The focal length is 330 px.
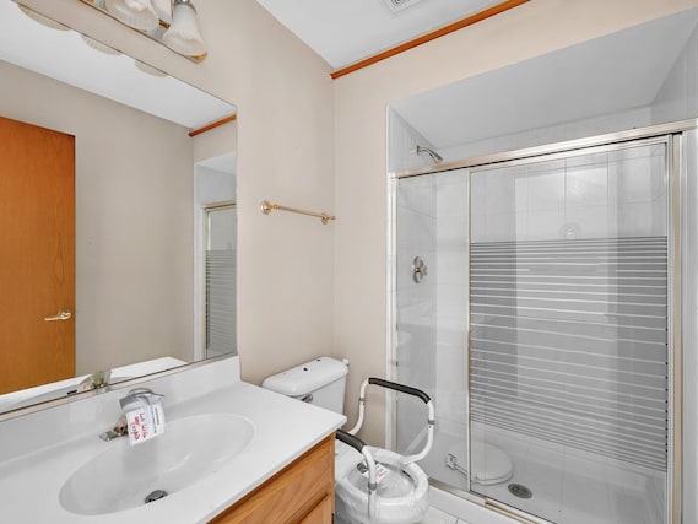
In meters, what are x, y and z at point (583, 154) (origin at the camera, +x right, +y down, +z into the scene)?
(0.98, -0.45, 1.43)

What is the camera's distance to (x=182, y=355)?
1146 mm

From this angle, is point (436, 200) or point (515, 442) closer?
point (515, 442)

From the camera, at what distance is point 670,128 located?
128cm

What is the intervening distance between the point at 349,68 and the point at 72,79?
1407 millimetres

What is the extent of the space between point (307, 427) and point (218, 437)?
288 mm

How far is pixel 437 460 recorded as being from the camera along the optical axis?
6.01 ft

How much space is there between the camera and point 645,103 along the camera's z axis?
189cm

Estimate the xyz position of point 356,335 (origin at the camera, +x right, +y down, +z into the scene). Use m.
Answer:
(0.04, 0.42, 1.88)

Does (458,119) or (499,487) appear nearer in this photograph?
(499,487)

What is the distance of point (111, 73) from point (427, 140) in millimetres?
1872

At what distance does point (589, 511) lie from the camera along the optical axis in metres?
1.60

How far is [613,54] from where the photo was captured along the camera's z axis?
4.81 feet

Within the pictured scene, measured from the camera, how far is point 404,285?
74.8 inches

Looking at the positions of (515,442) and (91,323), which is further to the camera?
(515,442)

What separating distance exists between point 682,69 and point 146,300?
228 cm

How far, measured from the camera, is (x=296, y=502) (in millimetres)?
871

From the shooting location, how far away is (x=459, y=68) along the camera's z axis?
1.61 m

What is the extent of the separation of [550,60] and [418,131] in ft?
2.64

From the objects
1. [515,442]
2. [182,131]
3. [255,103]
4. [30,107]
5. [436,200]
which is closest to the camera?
[30,107]

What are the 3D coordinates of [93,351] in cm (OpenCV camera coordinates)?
(-76, 26, 92)

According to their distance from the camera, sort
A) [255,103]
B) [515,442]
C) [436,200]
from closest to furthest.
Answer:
[255,103] → [515,442] → [436,200]

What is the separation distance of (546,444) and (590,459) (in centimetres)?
18
